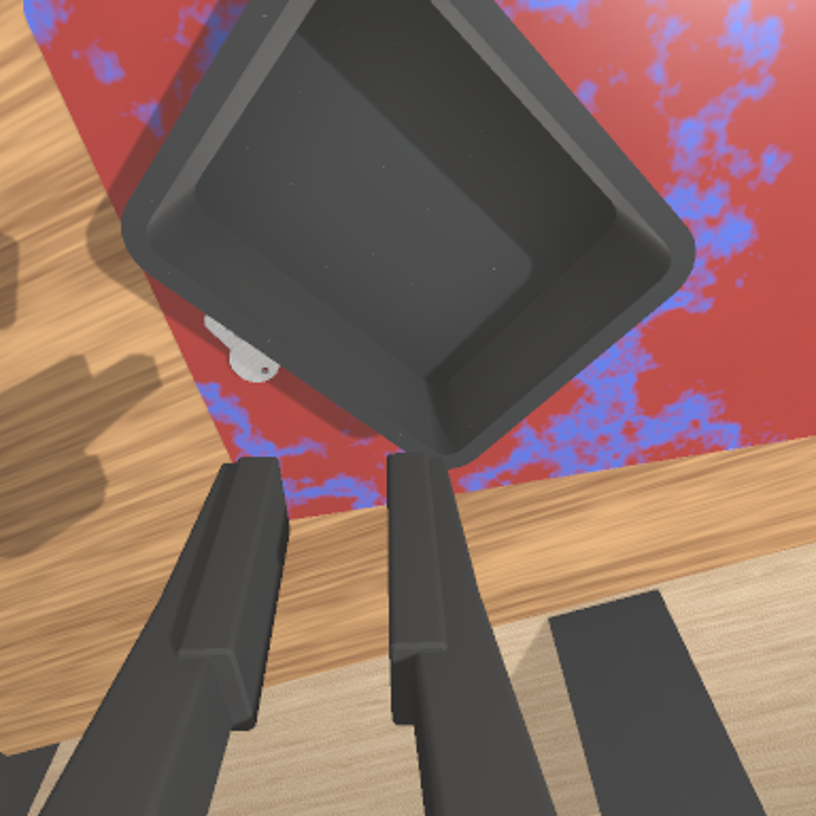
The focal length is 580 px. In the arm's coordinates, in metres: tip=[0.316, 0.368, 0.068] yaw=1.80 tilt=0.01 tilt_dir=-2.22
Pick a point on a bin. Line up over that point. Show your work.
Bin: pixel (404, 215)
Going straight down, the gripper lands at: (366, 222)
Error right in the picture ≈ 0.016 m
Error up in the picture ≈ 0.002 m
Picture right, in the arm's axes = (cos(yaw), sin(yaw)) = (cos(1.80), sin(1.80)) = (-0.227, 0.974)
Picture up, in the arm's axes = (-sin(yaw), cos(yaw)) = (-0.974, -0.227)
Move = error right × picture right + error up × picture up = 0.016 × (-0.227, 0.974) + 0.002 × (-0.974, -0.227) = (-0.006, 0.015) m
Target = tip + move = (0.316, 0.368) + (-0.006, 0.015) = (0.310, 0.383) m
Distance to move = √((-0.006)² + 0.015²) = 0.016 m
Lined up before the move (within 0.02 m)? 0.016 < 0.02, so yes
